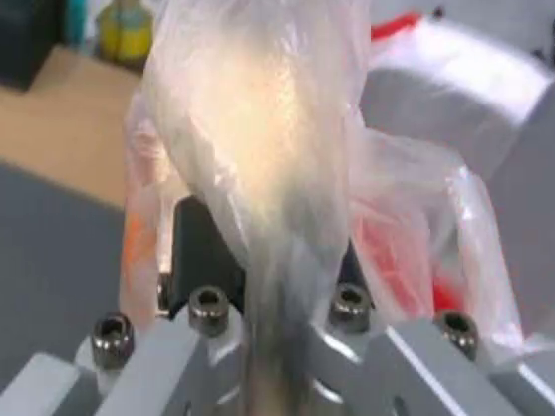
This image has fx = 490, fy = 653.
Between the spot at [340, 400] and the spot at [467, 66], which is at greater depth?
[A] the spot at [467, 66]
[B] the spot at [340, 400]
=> A
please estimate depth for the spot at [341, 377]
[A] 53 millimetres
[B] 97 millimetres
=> B
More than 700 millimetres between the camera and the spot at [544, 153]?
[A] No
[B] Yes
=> A
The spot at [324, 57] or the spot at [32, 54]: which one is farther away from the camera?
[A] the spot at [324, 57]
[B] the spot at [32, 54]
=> B
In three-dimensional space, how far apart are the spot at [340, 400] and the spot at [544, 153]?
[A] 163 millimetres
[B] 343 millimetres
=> B
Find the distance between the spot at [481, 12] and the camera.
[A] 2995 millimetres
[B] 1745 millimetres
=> A
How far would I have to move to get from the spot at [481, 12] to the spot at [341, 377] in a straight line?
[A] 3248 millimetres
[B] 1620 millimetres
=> A
